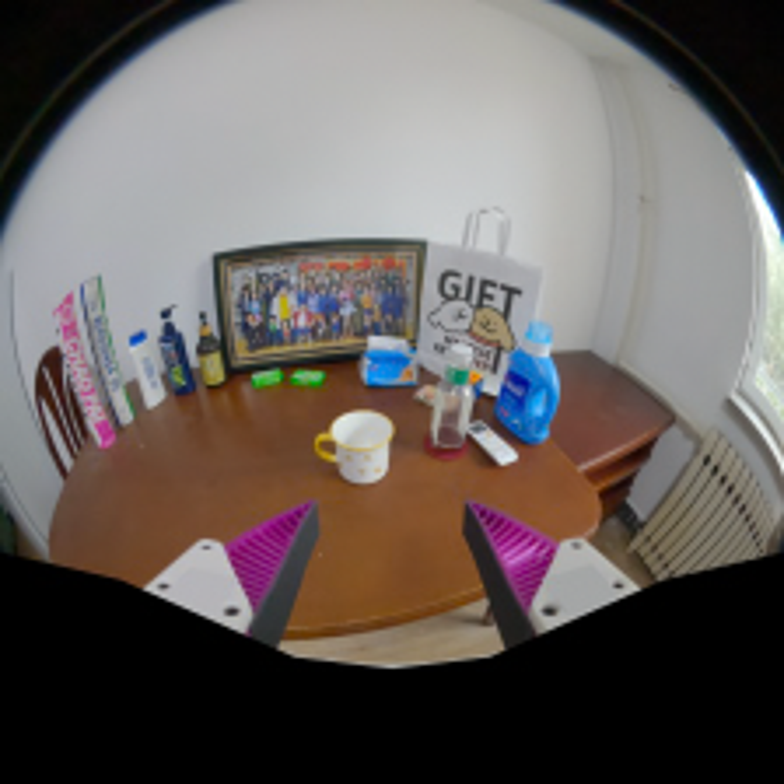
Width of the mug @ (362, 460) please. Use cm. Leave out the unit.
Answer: 12.3
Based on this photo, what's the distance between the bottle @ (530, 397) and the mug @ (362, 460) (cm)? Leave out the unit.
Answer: 35.1
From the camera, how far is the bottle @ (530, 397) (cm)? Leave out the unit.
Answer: 57.0
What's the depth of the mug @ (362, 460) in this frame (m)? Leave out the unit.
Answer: 0.469
